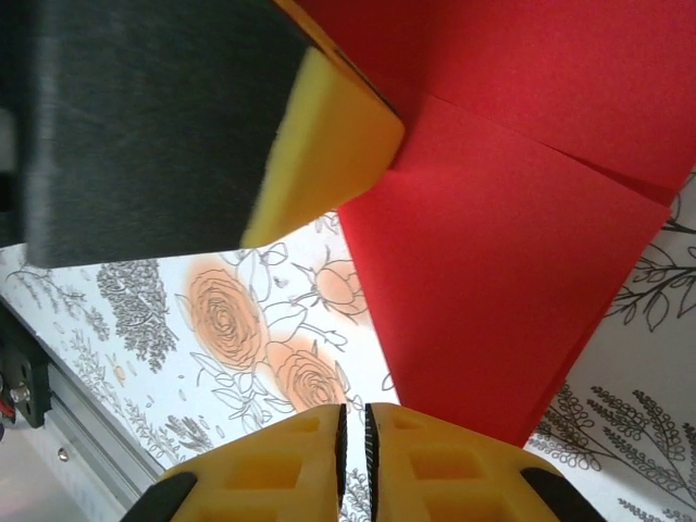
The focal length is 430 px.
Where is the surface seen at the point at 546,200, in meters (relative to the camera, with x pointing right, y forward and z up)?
(0.038, 0.081, 0.012)

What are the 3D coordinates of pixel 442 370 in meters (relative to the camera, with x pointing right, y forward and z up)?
(0.022, 0.102, -0.026)

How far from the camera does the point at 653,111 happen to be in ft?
0.23

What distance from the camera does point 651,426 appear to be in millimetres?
82

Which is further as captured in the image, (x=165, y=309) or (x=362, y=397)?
(x=165, y=309)

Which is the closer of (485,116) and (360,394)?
(485,116)

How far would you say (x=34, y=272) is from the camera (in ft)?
0.80

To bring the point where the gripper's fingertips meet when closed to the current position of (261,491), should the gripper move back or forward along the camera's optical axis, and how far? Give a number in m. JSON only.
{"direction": "back", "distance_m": 0.034}

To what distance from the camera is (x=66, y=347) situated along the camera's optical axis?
0.25 m

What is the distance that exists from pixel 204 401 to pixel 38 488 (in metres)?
0.32

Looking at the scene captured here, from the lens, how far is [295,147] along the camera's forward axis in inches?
2.55

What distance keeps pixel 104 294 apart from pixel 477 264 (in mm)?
182

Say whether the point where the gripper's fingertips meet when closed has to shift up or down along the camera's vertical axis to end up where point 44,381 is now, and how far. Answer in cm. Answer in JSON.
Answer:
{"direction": "down", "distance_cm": 4.4}

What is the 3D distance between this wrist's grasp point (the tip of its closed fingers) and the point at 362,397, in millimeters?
31

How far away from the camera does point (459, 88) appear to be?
0.09m

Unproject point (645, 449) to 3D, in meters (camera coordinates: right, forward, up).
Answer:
(0.059, 0.084, -0.038)

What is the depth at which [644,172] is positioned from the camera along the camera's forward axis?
0.236ft

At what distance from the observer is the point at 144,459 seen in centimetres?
22.6

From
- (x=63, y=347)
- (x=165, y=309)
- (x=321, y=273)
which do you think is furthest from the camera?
(x=63, y=347)

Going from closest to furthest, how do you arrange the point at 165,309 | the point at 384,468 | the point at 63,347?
the point at 384,468
the point at 165,309
the point at 63,347

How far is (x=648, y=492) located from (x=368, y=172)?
0.09 m

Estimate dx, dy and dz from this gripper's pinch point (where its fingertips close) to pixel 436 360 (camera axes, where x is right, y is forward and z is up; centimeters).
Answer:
(1.9, 0.9, 1.2)

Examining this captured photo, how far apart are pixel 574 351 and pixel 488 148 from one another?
1.77 inches

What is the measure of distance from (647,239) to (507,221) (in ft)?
0.08

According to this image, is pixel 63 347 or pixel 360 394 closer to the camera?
pixel 360 394

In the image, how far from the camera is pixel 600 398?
86 mm
